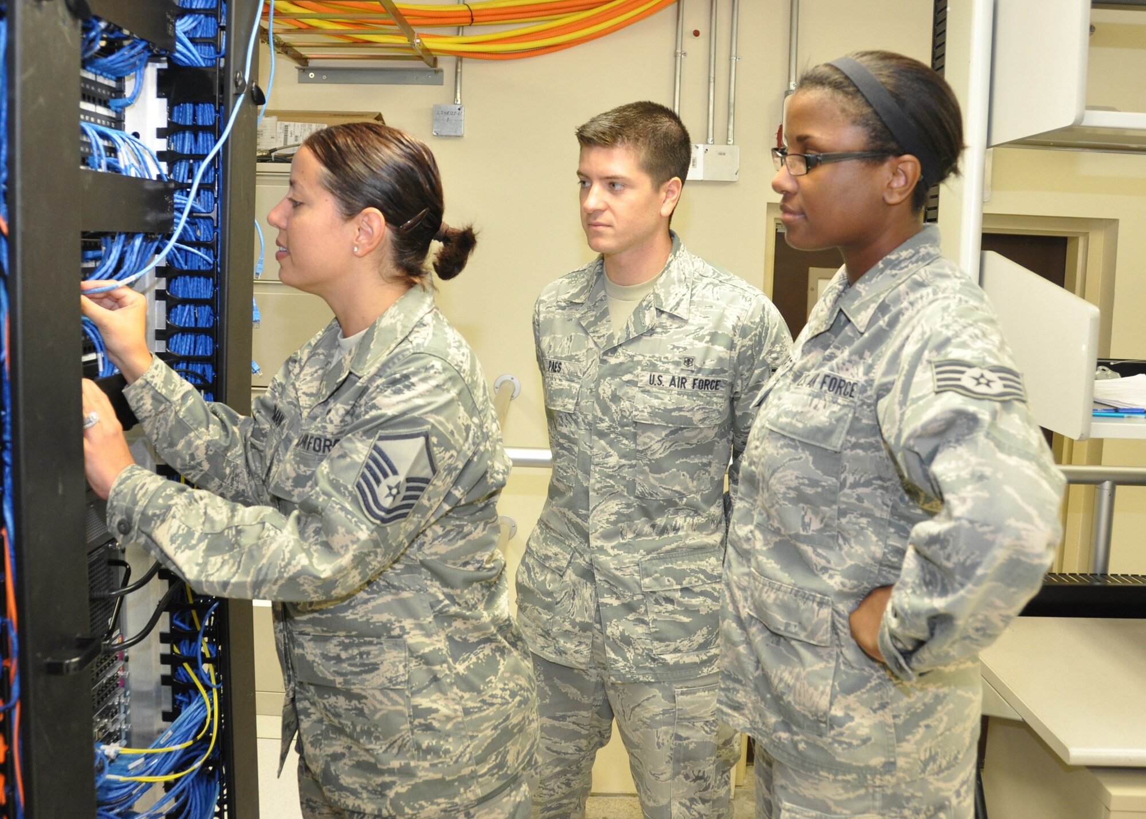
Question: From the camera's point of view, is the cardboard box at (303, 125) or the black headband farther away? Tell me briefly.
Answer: Looks like the cardboard box.

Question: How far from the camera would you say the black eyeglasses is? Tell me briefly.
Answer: Looks like 5.1 feet.

